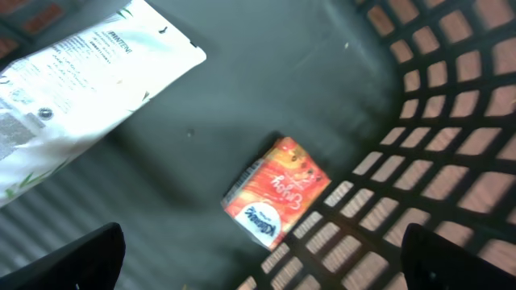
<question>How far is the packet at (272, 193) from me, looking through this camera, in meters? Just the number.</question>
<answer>0.203</answer>
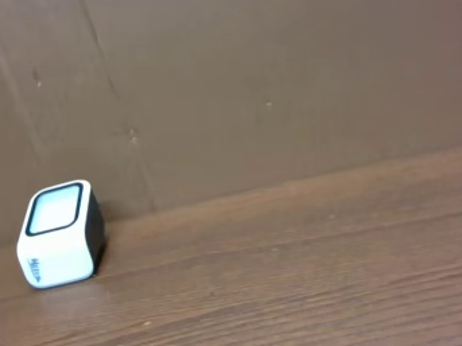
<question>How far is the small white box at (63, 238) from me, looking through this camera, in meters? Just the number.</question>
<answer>0.523</answer>
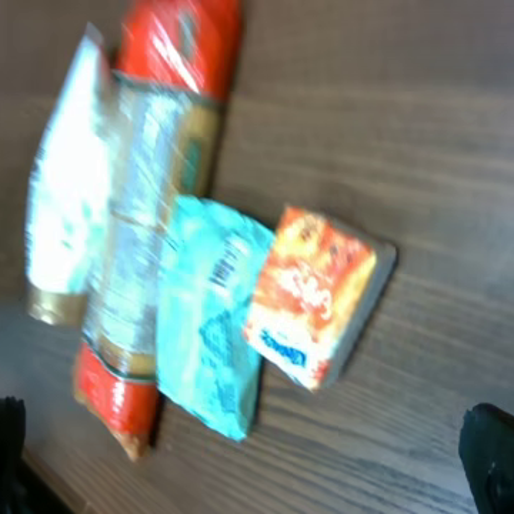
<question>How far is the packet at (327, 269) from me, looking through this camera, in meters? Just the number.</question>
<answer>0.211</answer>
